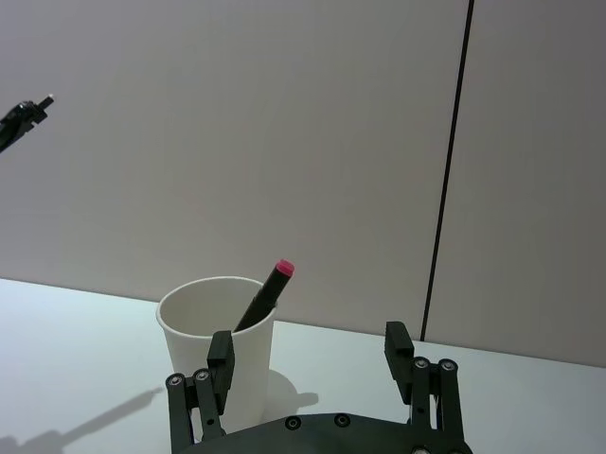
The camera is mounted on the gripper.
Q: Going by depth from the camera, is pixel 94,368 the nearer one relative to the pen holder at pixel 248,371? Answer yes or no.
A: No
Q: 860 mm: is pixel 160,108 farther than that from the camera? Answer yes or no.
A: No
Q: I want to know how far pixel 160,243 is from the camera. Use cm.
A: 46.1 cm
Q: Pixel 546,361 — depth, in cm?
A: 37.8 cm
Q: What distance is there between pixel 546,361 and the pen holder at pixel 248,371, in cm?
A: 31.3 cm
